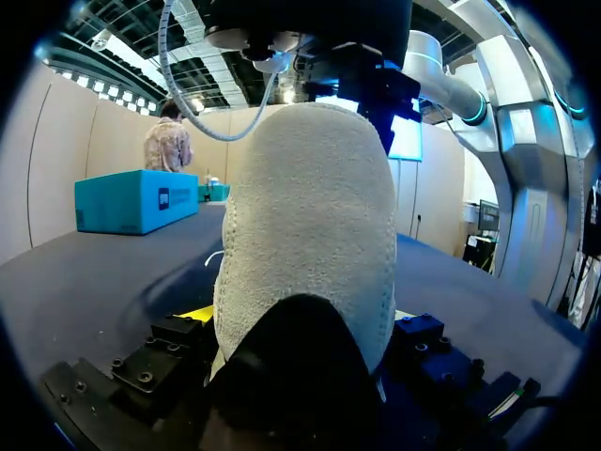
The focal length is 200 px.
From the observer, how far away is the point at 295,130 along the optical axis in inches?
3.14

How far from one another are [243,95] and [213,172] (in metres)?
2.96

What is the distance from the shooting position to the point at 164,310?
0.13 meters

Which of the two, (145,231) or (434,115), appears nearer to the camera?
(145,231)

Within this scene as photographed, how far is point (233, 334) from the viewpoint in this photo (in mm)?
73

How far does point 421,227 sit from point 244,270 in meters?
2.65

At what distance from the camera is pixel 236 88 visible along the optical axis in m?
3.53

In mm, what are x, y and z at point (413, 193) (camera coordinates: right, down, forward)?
(1406, -452, 2117)

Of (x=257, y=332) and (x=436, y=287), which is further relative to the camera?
(x=436, y=287)

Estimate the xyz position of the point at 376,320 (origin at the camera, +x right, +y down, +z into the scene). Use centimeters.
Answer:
(3.2, 3.8, 7.3)

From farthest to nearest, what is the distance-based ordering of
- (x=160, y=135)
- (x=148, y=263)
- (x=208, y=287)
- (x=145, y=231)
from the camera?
(x=160, y=135) → (x=145, y=231) → (x=148, y=263) → (x=208, y=287)

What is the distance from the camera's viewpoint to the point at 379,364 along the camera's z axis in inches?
2.88

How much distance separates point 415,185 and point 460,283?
2328mm

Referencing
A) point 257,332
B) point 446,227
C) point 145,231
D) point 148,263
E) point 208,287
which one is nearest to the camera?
point 257,332

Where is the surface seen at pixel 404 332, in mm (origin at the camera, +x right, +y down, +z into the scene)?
(50, 49, 76)

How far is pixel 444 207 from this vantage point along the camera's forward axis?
6.906ft

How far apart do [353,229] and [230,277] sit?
5.4 cm

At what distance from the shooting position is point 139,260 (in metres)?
0.21

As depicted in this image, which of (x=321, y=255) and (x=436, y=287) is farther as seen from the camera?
(x=436, y=287)

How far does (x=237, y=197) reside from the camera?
8.3 centimetres

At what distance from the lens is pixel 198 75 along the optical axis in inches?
120.25

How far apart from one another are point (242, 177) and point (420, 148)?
167.5 centimetres

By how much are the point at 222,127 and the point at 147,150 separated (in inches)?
53.64
